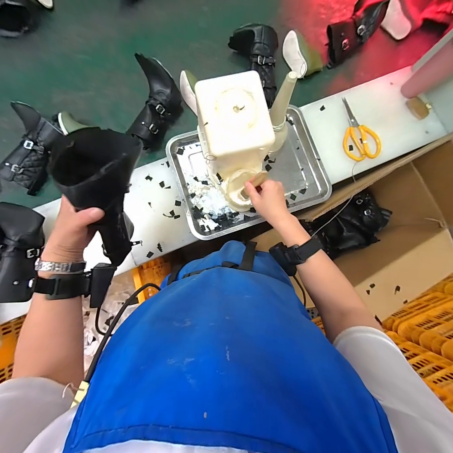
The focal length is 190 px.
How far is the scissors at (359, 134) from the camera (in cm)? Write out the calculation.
Opposite edges: (342, 99), (381, 145)
Actual span across the view ~ 17.3 cm
Span in pixels = sqrt((381 - 342)**2 + (145 - 99)**2) = 60 px
Distance from the camera = focal length * actual span / span in pixels = 190 * 17.3 / 60 = 54.8 cm
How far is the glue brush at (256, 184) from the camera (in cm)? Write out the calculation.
Opposite edges: (266, 171), (241, 196)
Actual span across the view ~ 7.4 cm
Span in pixels = sqrt((266 - 241)**2 + (196 - 171)**2) = 35 px
Distance from the camera = focal length * actual span / span in pixels = 190 * 7.4 / 35 = 40.2 cm
